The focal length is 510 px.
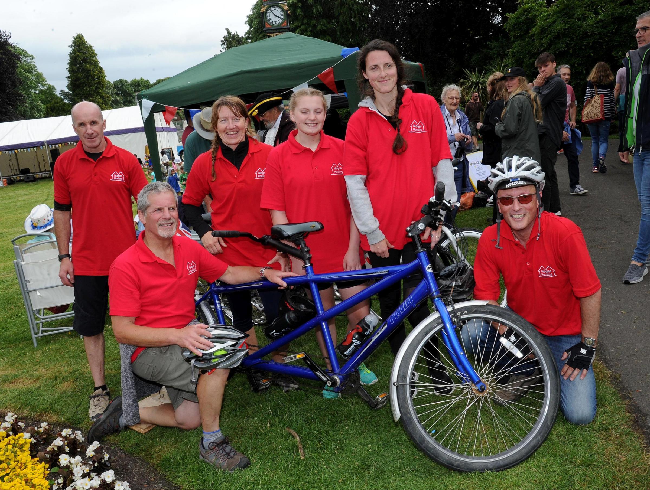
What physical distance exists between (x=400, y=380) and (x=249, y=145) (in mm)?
1891

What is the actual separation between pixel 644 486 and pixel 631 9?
1347cm

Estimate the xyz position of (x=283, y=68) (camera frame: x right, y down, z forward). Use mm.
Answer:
(-505, -2178, 6230)

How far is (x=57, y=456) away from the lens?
2768mm

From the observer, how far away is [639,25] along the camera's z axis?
4.41 m

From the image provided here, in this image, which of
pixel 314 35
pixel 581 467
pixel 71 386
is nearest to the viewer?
pixel 581 467

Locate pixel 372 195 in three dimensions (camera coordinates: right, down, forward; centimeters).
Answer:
(29, -30, 309)

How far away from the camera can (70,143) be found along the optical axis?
28844 mm

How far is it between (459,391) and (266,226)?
1.70 meters

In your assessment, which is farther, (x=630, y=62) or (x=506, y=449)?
(x=630, y=62)

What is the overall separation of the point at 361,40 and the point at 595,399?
100ft

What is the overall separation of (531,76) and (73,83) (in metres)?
65.1

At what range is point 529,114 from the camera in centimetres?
532

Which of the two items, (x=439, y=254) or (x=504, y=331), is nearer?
(x=504, y=331)

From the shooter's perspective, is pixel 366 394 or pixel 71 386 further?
pixel 71 386

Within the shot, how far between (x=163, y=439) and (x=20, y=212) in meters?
16.7

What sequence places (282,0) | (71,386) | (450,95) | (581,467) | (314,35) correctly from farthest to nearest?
(314,35)
(282,0)
(450,95)
(71,386)
(581,467)

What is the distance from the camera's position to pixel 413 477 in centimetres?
260

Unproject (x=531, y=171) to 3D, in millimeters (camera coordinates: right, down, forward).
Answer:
(1090, -387, 2672)

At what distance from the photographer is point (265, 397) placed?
11.8 ft

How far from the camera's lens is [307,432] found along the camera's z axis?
3123 mm

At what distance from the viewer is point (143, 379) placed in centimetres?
298

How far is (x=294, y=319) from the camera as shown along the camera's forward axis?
3127 millimetres
